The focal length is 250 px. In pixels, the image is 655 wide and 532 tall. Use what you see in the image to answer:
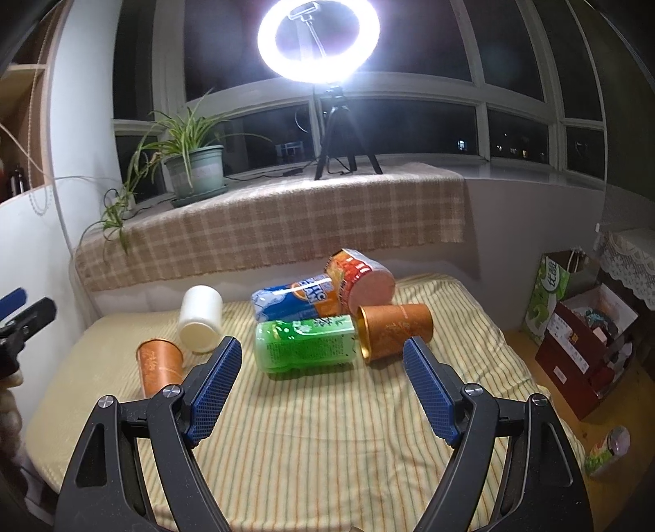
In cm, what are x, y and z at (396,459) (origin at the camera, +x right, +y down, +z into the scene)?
(6.7, 17.1, 17.5)

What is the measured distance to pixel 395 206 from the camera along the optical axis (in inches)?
16.34

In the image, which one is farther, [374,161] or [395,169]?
[395,169]

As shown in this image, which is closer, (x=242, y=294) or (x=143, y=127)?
(x=242, y=294)

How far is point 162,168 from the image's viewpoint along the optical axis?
3.117 feet

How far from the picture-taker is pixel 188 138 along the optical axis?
17.37 inches

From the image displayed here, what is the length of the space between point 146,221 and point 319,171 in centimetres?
36.3

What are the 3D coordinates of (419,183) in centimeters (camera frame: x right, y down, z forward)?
(16.8, -15.5, 39.8)

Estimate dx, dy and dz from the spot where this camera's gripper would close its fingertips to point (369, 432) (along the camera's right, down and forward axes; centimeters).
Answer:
(4.4, 12.3, 8.1)

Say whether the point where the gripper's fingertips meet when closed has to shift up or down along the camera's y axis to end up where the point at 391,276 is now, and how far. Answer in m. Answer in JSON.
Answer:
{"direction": "up", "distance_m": 0.030}

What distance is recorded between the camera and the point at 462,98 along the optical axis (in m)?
0.91

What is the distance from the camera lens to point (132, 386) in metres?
0.27

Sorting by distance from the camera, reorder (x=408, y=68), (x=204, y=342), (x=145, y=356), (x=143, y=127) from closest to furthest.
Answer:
1. (x=145, y=356)
2. (x=204, y=342)
3. (x=143, y=127)
4. (x=408, y=68)

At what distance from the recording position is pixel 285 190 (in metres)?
0.41

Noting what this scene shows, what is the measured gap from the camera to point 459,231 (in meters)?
0.42

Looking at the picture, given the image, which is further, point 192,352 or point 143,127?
point 143,127

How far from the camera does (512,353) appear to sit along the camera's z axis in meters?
0.25

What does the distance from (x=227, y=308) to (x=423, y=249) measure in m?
0.39

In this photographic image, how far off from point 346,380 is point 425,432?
0.11 metres

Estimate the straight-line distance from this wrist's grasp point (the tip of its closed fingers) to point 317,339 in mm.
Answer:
151

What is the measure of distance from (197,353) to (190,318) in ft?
0.22

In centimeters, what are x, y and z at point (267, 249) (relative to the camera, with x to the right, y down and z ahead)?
(-9.8, -4.1, 44.0)

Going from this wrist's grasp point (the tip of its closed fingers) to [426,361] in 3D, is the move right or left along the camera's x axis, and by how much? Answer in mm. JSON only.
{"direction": "right", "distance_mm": 40}

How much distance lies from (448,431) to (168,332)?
473mm

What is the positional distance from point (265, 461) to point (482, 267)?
55.1cm

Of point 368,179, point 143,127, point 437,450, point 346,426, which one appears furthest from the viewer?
point 143,127

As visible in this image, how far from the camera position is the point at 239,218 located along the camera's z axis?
41.3cm
